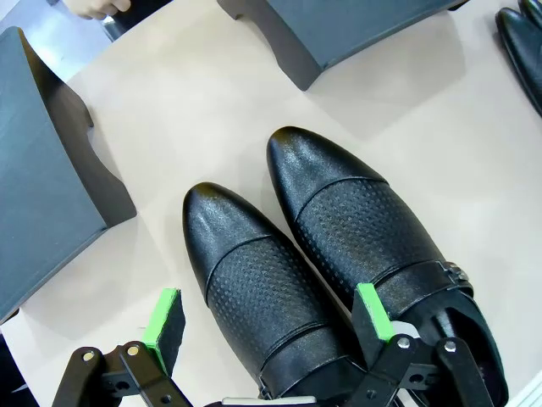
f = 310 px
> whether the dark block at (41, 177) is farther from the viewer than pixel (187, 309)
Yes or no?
no
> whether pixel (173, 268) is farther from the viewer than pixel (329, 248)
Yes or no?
yes
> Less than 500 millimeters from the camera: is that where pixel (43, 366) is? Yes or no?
yes
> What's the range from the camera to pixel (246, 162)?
approximately 264 millimeters
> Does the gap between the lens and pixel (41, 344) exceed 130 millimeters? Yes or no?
yes
